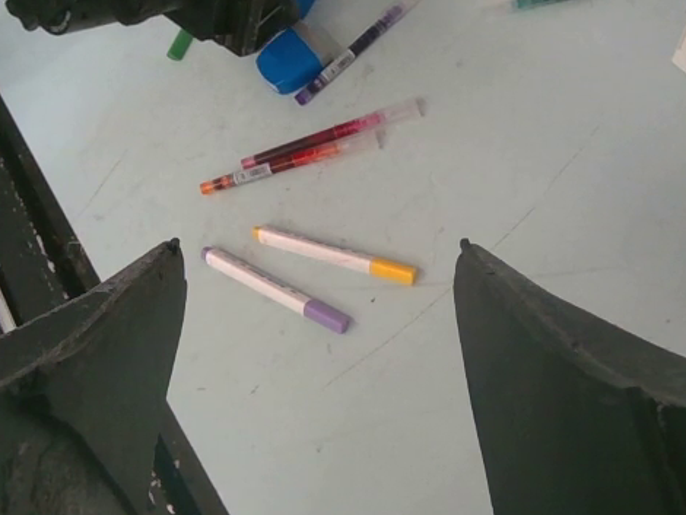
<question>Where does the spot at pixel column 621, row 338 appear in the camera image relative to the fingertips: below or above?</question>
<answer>The spot at pixel column 621, row 338 appears below the fingertips in the camera image.</answer>
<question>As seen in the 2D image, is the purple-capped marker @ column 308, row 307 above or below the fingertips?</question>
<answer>The purple-capped marker @ column 308, row 307 appears below the fingertips in the 2D image.</answer>
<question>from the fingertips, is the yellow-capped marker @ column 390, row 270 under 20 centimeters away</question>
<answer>Nope</answer>
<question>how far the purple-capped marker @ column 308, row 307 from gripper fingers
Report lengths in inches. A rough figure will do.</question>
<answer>About 11 inches from the purple-capped marker @ column 308, row 307.</answer>
